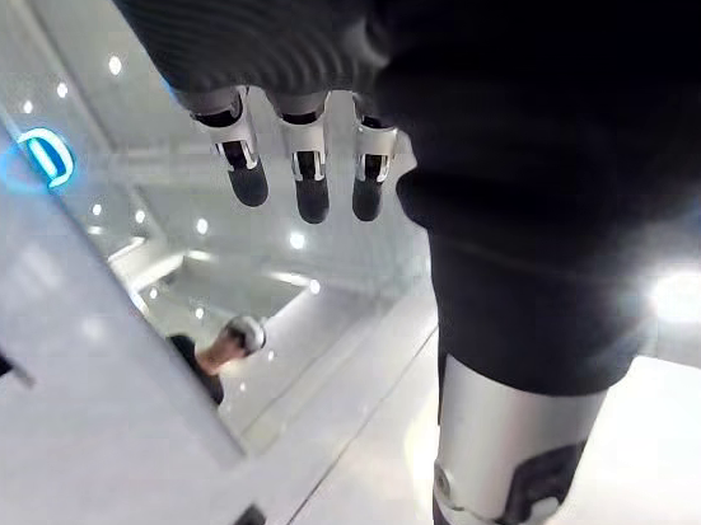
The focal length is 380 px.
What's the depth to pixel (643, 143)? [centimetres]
~4.4 centimetres
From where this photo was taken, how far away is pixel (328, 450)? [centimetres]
~75.1 centimetres
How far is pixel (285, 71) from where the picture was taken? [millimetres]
~83 millimetres
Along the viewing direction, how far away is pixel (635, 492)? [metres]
~0.980 metres
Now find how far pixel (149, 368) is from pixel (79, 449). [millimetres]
~96 millimetres
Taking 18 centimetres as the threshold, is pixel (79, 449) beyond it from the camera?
Yes
